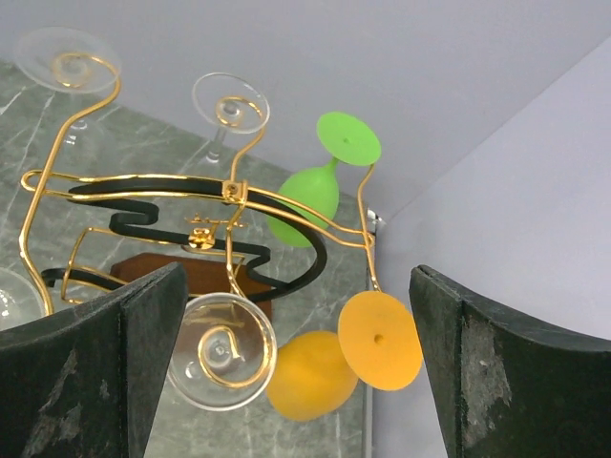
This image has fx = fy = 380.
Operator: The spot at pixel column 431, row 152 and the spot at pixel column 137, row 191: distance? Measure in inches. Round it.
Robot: 19 in.
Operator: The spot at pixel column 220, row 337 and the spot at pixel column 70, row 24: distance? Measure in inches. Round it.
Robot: 20 in.
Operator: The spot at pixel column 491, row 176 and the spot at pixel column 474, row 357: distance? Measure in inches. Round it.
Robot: 20 in.
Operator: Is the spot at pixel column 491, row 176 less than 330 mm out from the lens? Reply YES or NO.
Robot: NO.
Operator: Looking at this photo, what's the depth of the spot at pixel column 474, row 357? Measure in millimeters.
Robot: 93 mm.
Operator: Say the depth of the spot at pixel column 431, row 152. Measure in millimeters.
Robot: 609 mm.
